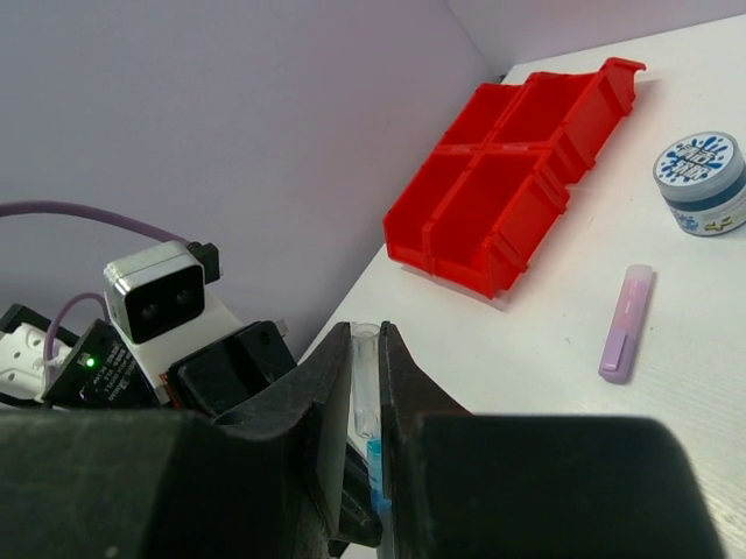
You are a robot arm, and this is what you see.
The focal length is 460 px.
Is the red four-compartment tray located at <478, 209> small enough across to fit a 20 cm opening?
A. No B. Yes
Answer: A
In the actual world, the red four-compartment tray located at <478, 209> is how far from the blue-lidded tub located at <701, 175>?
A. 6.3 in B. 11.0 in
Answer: B
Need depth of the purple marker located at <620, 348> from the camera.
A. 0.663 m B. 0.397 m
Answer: B
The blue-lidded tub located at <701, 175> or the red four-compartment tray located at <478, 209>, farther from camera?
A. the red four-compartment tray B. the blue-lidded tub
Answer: A
